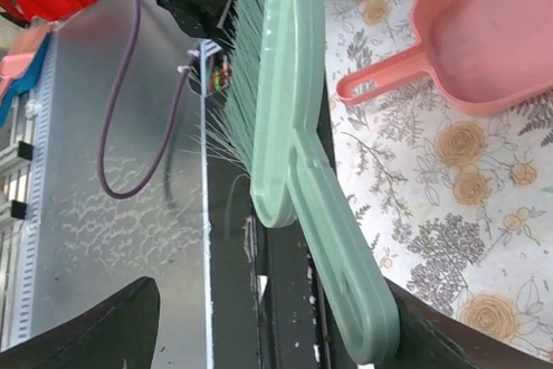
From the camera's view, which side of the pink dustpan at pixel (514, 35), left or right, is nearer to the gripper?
left

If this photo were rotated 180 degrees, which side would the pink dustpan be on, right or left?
left

